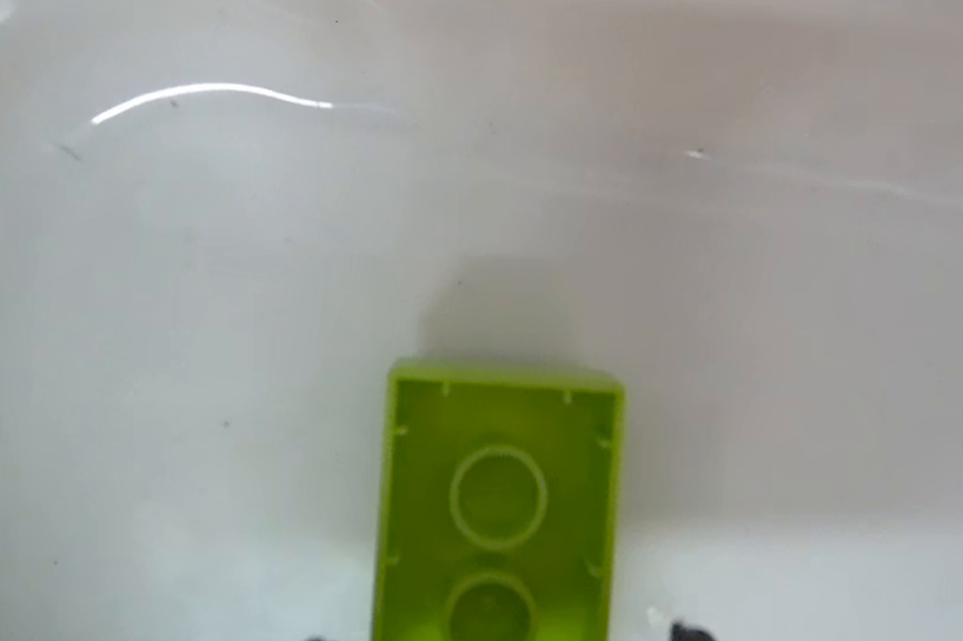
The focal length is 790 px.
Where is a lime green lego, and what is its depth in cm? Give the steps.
Pixel: (493, 507)
Edges: (373, 620), (606, 636)
Apparent size = sqrt((606 - 373)^2 + (636 - 620)^2) = 234 px
True size: about 3.0 cm
Distance from the camera = focal length * true size / apparent size = 790 * 3.0 / 234 = 10.1 cm
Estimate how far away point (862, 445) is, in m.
0.120
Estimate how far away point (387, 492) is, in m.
0.102
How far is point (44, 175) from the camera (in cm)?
10.8
